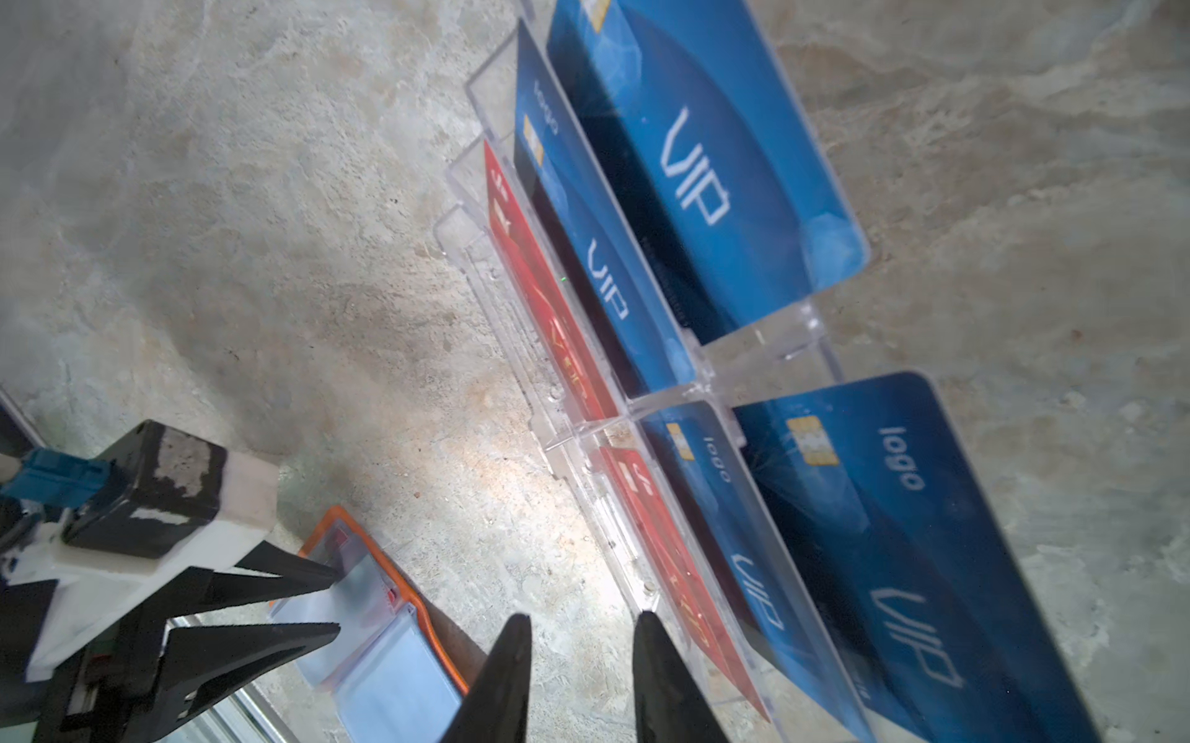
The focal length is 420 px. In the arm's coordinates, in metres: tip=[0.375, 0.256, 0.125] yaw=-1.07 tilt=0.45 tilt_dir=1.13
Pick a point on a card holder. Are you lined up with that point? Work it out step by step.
Card holder: at (386, 669)
Going straight down, the gripper lands at: (633, 488)
Gap right in the picture ~ -0.150 m
Gap up in the picture ~ -0.121 m
Picture right, in the arm's axes = (cos(yaw), sin(yaw)) = (cos(-1.07), sin(-1.07)) = (0.480, -0.877)
Picture up, in the arm's axes = (-sin(yaw), cos(yaw)) = (0.877, 0.480)
Move = gap right * picture right + gap up * picture up = -0.150 * (0.480, -0.877) + (-0.121) * (0.877, 0.480) = (-0.178, 0.073) m
New position = tip + move = (0.375, 0.256) + (-0.178, 0.073) = (0.197, 0.329) m
Length of the move = sqrt((-0.178)**2 + 0.073**2) = 0.192 m
Lined up (within 0.02 m)? 0.192 >= 0.02, so no
